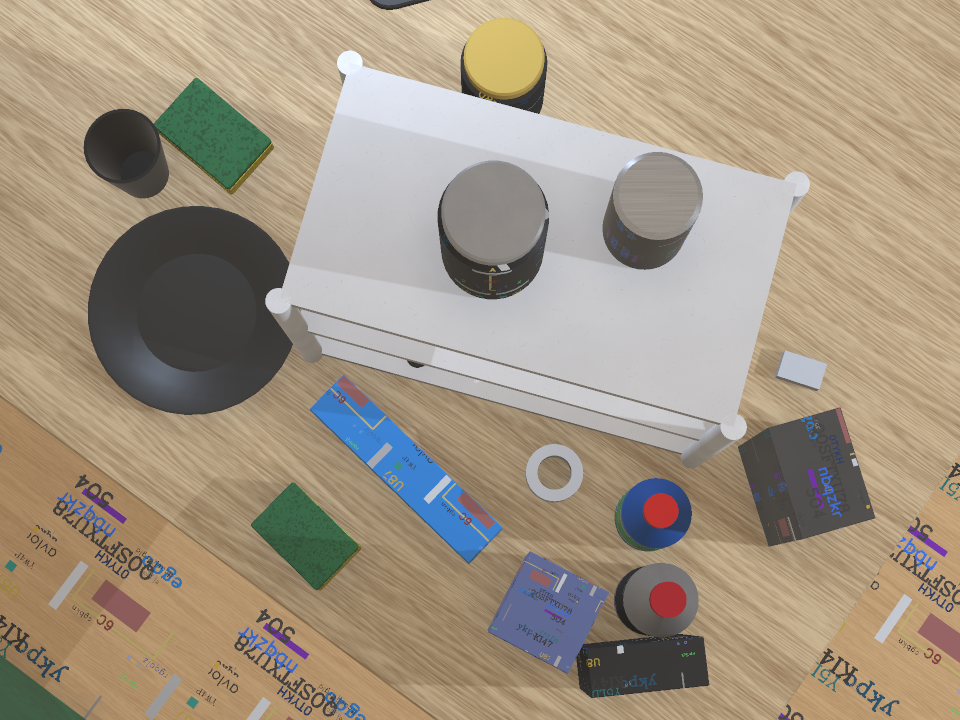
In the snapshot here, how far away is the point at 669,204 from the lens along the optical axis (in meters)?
1.28

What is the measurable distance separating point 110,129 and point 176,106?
0.08 meters

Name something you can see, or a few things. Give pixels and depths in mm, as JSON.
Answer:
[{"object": "sponge", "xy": [306, 536], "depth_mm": 1608}]

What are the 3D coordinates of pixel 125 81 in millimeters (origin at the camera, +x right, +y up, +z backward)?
(-346, 272, -1710)

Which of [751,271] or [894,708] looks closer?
[751,271]

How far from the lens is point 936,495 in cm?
225.2

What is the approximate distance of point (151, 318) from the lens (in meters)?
1.67

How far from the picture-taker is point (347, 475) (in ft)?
5.43

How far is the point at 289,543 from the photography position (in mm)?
1607

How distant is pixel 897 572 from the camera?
223.8cm

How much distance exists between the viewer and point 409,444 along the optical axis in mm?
1621

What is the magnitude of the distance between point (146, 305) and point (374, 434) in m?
0.26

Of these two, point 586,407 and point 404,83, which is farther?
point 586,407

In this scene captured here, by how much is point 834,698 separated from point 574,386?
88.6 cm

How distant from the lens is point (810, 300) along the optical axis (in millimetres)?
1678

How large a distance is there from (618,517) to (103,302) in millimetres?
526

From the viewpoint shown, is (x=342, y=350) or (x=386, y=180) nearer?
(x=386, y=180)

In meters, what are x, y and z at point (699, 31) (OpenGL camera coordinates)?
(0.215, 0.322, -1.716)
